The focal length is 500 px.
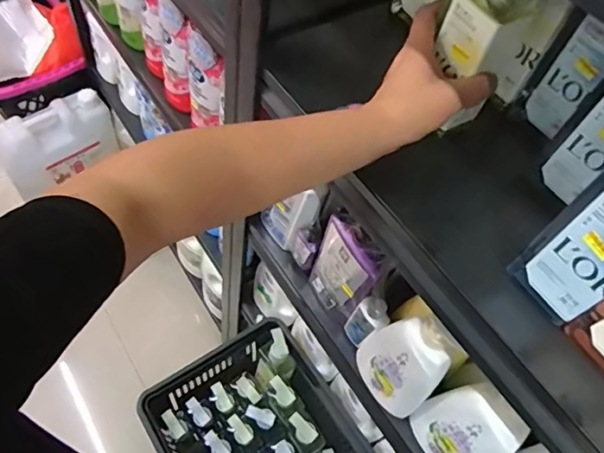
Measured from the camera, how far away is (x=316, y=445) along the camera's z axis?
3.152ft

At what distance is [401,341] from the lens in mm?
637

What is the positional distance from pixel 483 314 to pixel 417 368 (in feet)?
0.511

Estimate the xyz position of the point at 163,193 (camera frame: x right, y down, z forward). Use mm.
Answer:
(-110, -26, 390)

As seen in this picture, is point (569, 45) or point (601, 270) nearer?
point (601, 270)

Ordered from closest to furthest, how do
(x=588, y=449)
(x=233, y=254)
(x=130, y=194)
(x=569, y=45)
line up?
1. (x=130, y=194)
2. (x=588, y=449)
3. (x=569, y=45)
4. (x=233, y=254)

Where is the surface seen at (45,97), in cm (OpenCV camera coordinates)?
(-85.5, -43.0, 160.3)

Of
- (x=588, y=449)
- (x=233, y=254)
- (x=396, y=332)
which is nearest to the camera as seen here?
(x=588, y=449)

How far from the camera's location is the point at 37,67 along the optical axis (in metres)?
1.580

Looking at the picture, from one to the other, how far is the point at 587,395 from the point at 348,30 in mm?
499

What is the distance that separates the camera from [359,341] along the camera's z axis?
76.8cm

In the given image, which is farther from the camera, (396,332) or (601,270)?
(396,332)

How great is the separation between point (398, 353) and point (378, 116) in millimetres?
322

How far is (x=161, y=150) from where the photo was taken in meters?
0.395

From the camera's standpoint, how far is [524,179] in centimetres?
58.6

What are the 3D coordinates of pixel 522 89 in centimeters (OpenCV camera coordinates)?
(24.2, -15.1, 57.4)

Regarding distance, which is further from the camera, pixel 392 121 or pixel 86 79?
pixel 86 79

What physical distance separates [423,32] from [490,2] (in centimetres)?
7.0

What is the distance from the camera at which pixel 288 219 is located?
0.788m

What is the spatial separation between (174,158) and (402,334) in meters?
0.381

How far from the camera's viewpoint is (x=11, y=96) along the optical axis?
5.126 feet

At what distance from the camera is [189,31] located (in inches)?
31.10

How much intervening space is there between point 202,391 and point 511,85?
78.3 cm
